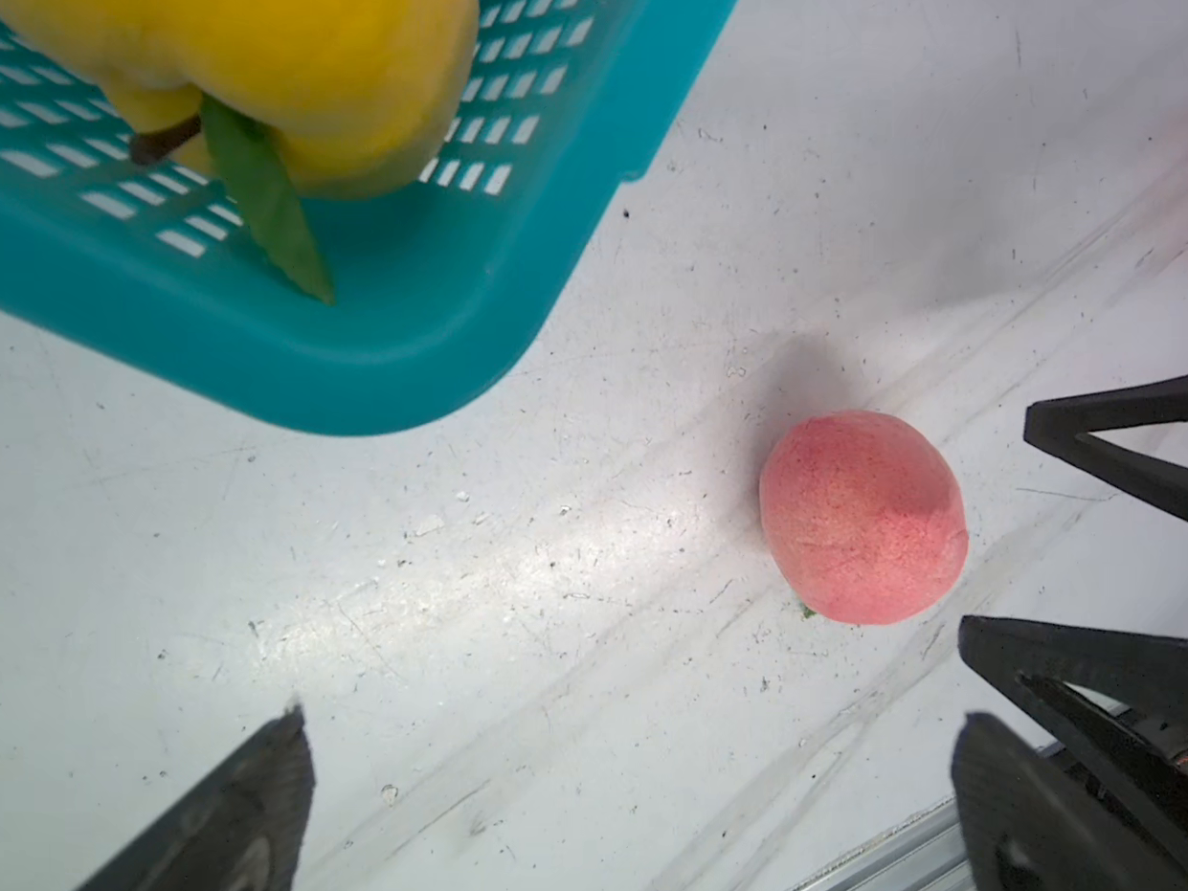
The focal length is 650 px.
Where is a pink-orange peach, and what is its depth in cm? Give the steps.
Location: (857, 484)
Edge pixels: (764, 532), (962, 504)
Size in pixels = sqrt((962 - 764)^2 + (532 - 504)^2) = 200 px
True size ≈ 6.9 cm
Distance from the camera = focal length * true size / size in pixels = 650 * 6.9 / 200 = 22.4 cm
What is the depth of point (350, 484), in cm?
20.7
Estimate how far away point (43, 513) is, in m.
0.175
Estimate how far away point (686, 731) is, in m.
0.281
